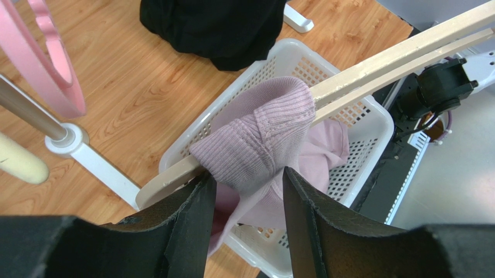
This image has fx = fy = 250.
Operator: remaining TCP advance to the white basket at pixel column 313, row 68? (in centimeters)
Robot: Approx. 33.3 centimeters
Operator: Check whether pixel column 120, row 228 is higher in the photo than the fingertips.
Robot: No
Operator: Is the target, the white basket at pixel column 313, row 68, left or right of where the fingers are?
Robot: Right
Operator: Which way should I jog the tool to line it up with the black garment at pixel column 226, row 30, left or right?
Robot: Left
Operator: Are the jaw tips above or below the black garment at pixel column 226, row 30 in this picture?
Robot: Below
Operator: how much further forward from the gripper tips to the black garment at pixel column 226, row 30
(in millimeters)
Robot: Approx. 318 millimeters
